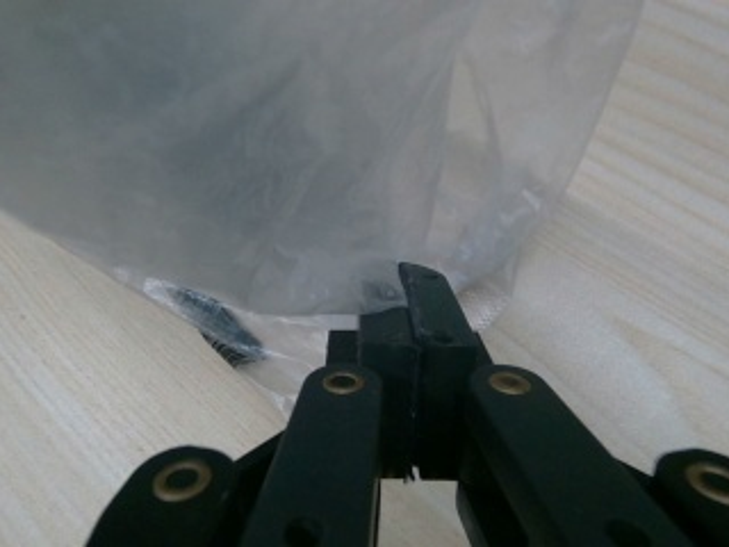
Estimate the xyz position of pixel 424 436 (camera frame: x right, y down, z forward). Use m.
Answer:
(0.010, 0.026, 0.079)

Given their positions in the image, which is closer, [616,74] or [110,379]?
[110,379]

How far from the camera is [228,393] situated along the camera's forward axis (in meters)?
0.14

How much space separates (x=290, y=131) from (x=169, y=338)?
80 mm

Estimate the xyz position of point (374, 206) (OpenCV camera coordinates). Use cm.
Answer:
(0.3, -2.2, 16.0)

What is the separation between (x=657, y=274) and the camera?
0.14 metres

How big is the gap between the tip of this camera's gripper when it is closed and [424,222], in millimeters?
49

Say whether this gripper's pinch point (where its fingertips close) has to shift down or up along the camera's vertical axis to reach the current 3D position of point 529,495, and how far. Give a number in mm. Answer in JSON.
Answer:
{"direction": "down", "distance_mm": 17}

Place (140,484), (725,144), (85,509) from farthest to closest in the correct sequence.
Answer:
(725,144), (85,509), (140,484)

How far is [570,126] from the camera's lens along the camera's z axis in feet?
0.53

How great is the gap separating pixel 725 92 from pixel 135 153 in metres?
0.20

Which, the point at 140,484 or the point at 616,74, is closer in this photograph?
the point at 140,484

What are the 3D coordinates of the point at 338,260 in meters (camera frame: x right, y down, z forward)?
(-0.008, -0.004, 0.148)

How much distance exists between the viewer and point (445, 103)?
16.9 centimetres

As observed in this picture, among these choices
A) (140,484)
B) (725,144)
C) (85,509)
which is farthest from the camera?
(725,144)

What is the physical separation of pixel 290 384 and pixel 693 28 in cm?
17.9

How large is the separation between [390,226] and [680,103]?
10.3cm

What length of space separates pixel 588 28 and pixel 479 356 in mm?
148

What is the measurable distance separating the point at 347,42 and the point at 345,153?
42mm

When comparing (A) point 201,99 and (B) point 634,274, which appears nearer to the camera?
(B) point 634,274

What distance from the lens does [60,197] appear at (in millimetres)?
172

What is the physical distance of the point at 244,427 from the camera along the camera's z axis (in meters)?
0.14

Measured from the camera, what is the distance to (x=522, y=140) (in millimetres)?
163

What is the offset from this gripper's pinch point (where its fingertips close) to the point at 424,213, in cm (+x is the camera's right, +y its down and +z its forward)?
(1.2, -2.5, 4.4)

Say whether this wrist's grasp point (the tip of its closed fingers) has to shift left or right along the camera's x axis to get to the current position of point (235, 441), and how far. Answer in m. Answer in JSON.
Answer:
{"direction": "left", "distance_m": 0.042}

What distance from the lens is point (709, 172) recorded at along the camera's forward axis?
6.00 inches

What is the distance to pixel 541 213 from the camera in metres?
0.15
